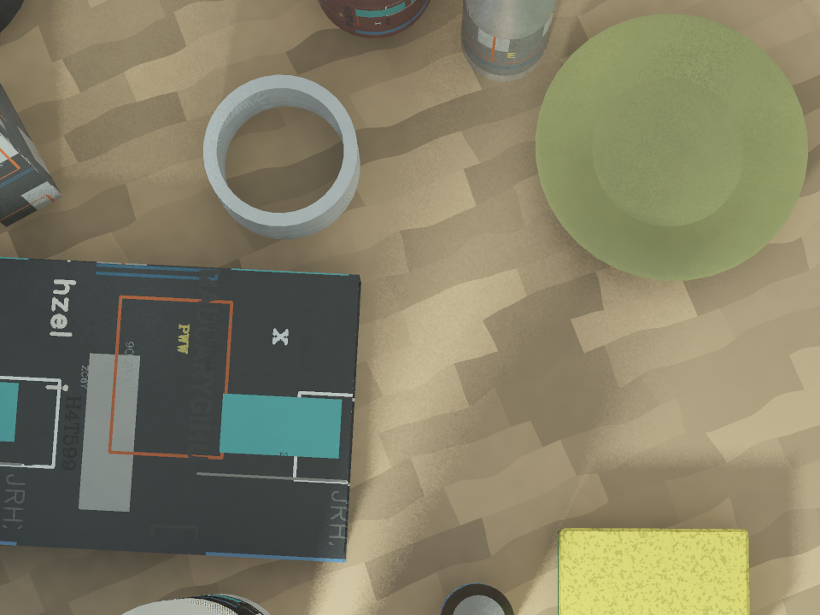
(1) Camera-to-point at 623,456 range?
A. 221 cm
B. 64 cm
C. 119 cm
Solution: C
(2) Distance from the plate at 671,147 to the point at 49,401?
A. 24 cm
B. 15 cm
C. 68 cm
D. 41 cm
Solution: D
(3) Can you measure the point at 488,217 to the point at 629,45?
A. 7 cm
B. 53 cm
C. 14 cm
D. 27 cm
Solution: C
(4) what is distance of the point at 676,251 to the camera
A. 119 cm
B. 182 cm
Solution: A
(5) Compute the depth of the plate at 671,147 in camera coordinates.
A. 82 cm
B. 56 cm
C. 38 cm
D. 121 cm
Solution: D
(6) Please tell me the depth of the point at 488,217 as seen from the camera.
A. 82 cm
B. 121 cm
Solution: B
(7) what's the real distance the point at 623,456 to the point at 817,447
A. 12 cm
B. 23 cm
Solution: A
